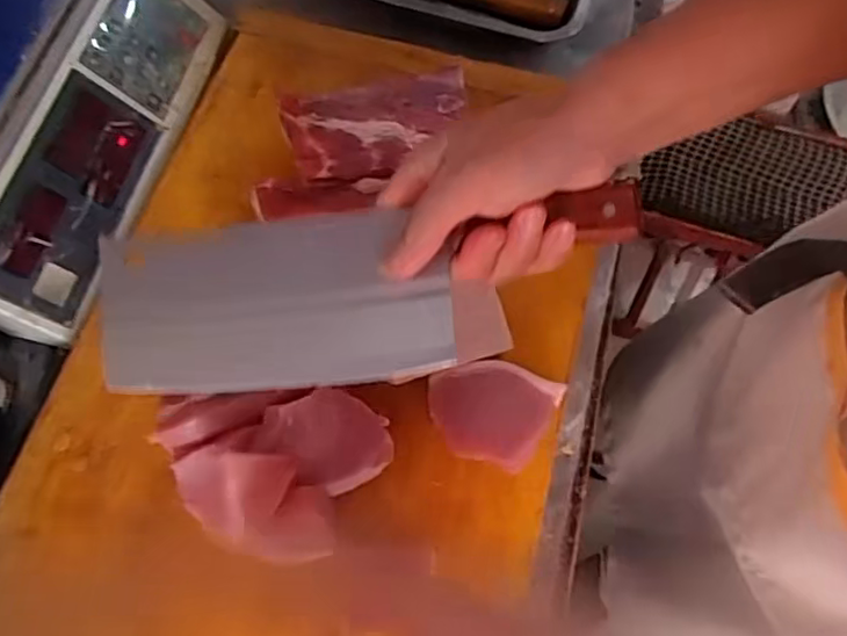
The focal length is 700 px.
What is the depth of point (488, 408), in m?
0.466
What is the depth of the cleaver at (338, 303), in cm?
39.6
